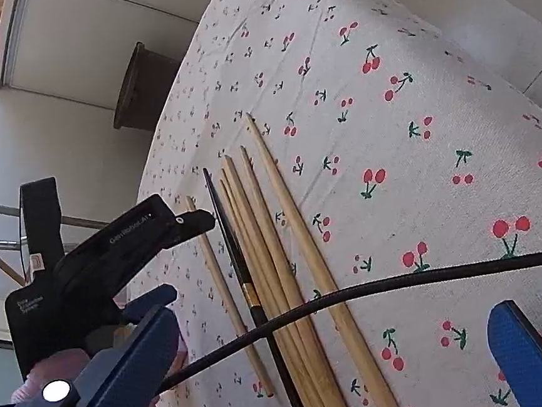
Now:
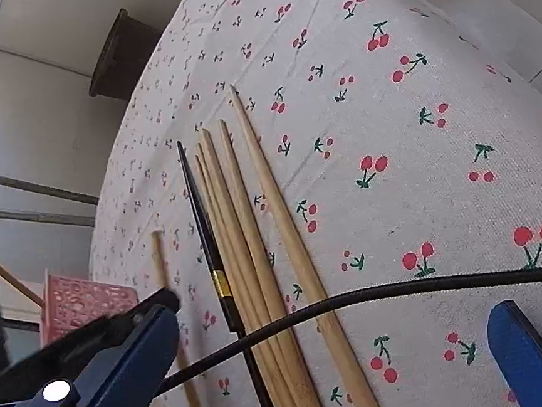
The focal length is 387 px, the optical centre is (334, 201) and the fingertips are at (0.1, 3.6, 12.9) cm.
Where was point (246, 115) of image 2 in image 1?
[263, 140]
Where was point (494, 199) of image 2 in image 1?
[474, 198]
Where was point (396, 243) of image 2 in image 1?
[396, 245]
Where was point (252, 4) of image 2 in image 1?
[260, 35]
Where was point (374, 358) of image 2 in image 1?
[384, 349]
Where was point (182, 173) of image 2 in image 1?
[209, 197]
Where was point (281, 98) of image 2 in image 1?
[292, 123]
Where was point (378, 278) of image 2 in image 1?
[382, 275]
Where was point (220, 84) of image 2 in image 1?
[238, 113]
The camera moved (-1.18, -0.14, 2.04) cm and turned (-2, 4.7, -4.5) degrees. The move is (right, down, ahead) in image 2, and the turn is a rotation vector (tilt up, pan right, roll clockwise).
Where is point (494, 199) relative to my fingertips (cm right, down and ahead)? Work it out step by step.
Same point in image 1: (474, 198)
Lens distortion: small
With the camera's turn undone = (474, 198) rotated by (2, -4.7, 4.5) degrees = (439, 194)
Parallax in x = 439 - 494 = -55 px
Pixels from centre = 439 - 334 = 105 px
Depth = (focal length × move right - pixels from centre × move ahead) / parallax = (387 × (-1.18) - 105 × 2.04) / (-55) = (-456.66 - 214.2) / (-55) = -670.86 / (-55) = 12.2 cm
Right of the camera ≈ 5.4 cm
Down from the camera ≈ -0.1 cm
From the fingertips = (right, down, depth) - fingertips = (5.4, -0.1, 12.2) - (0.1, 3.6, 12.9) = (5.3, -3.7, -0.7) cm
Between the fingers? no
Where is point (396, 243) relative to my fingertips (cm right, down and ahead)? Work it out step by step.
Same point in image 1: (396, 245)
Lens distortion: small
With the camera's turn undone = (396, 245) rotated by (2, -4.7, 4.5) degrees = (361, 234)
Parallax in x = 361 - 396 = -35 px
Pixels from centre = 361 - 334 = 27 px
Depth = (focal length × move right - pixels from centre × move ahead) / parallax = (387 × (-1.18) - 27 × 2.04) / (-35) = (-456.66 - 55.08) / (-35) = -511.74 / (-35) = 14.6 cm
Right of the camera = (x - centre x) × depth / focal length = (396 - 334) × 14.6 / 387 = 2.3 cm
Down from the camera = (y - centre y) × depth / focal length = (243 - 201) × 14.6 / 387 = 1.6 cm
From the fingertips = (right, down, depth) - fingertips = (2.3, 1.6, 14.6) - (0.1, 3.6, 12.9) = (2.2, -2.0, 1.7) cm
Between the fingers? no
